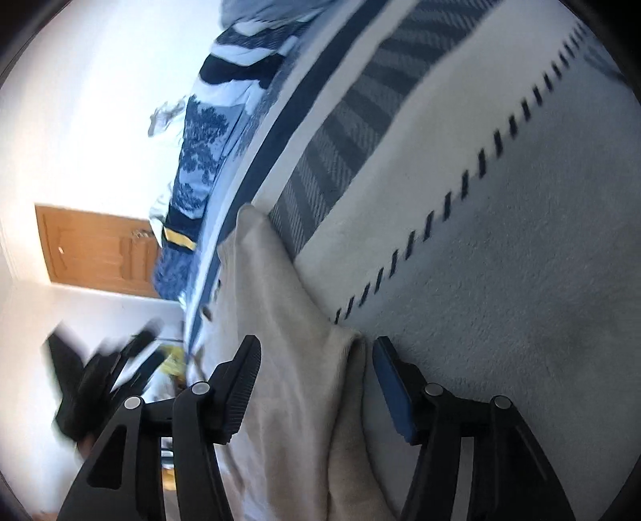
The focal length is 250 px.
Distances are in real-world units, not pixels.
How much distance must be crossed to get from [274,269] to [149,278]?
241.7cm

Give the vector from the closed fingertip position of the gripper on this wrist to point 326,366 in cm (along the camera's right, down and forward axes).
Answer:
(0.5, 1.5, 0.7)

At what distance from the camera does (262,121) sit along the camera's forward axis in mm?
393

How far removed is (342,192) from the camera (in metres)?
0.170

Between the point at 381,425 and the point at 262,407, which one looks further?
the point at 262,407

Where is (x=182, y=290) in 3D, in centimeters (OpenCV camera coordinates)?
(-60.7, 6.1, 100.3)

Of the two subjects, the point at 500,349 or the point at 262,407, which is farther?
the point at 262,407

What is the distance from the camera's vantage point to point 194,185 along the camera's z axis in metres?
0.698

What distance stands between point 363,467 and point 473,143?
0.183 metres

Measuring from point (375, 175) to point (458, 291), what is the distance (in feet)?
0.296

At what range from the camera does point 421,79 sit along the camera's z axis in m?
0.114

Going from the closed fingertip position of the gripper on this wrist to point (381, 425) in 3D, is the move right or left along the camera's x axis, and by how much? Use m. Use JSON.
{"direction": "right", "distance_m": 0.035}

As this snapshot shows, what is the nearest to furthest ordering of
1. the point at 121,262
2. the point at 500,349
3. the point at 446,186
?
the point at 500,349, the point at 446,186, the point at 121,262

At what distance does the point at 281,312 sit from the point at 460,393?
12.9 centimetres

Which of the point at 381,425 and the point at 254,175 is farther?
the point at 254,175

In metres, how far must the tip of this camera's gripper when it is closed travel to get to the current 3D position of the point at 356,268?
0.052

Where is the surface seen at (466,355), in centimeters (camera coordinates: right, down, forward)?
(6.3, 3.3, 8.7)

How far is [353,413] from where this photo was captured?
12.6cm

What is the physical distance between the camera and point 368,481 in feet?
0.341

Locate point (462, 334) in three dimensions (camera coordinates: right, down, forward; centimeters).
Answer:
(6.2, 2.4, 9.0)

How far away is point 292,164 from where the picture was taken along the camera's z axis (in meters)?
0.249

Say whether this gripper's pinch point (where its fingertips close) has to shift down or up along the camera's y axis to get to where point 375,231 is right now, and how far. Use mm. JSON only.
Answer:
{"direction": "up", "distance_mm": 63}

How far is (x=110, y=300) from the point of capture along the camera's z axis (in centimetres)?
189.0

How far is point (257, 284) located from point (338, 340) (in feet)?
0.347

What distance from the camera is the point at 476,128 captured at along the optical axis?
87 millimetres

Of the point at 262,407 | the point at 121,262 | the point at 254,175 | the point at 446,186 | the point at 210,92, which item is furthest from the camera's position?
the point at 121,262

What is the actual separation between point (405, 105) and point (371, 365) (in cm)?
16.3
